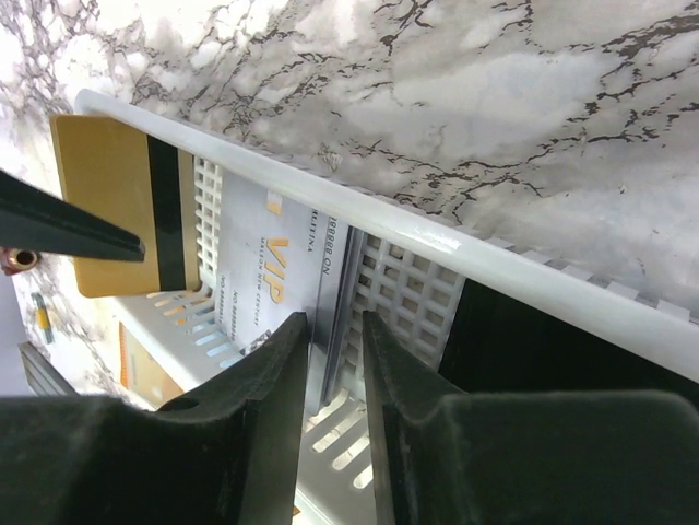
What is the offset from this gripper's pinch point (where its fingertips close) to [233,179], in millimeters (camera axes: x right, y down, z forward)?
(-40, -52, 17)

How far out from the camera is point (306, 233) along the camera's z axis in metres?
0.15

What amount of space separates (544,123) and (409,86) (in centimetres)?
4.1

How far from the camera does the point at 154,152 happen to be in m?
0.20

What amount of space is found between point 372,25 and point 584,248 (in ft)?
0.29

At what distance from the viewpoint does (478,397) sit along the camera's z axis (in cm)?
3.4

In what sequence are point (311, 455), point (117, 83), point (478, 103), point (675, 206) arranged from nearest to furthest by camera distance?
point (675, 206)
point (478, 103)
point (311, 455)
point (117, 83)

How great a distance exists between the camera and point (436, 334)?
13.6 centimetres

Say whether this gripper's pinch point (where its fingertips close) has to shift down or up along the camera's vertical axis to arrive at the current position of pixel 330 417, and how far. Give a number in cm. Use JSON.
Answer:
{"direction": "down", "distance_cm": 4.0}

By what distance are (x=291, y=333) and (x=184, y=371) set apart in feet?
0.29

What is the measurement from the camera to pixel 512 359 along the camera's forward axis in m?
0.11

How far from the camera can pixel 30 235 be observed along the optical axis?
0.12 metres

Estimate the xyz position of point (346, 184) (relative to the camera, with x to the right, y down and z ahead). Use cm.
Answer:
(-0.2, -2.8, 14.8)

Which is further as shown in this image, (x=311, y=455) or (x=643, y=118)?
(x=311, y=455)

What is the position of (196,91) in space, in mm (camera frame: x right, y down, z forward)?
(-72, -80, 197)

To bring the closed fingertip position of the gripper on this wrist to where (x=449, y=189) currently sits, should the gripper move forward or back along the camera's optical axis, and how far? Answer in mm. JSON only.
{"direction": "back", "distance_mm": 24}

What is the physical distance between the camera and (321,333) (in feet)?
0.51

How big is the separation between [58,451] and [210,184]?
0.19 meters

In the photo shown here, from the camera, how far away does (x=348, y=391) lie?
0.17 metres

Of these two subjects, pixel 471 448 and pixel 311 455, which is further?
pixel 311 455

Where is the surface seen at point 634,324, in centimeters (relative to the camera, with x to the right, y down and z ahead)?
(4.5, 0.9, 6.7)

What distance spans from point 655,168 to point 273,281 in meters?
0.12

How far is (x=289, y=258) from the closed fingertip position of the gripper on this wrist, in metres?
0.03

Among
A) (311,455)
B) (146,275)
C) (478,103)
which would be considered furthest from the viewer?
(146,275)

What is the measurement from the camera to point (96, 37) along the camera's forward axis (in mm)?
252

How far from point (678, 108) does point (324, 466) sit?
0.466 ft

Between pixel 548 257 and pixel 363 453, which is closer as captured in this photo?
pixel 548 257
